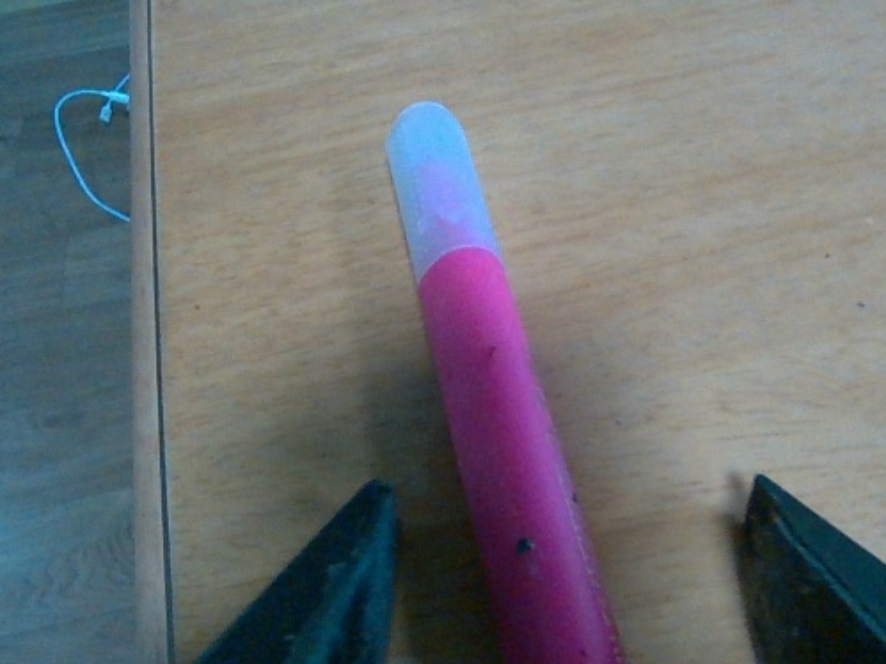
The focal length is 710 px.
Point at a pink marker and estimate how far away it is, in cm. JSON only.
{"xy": [492, 419], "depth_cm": 10.0}
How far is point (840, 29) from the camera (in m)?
0.161
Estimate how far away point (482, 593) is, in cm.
10.2
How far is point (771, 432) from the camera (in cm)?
11.3
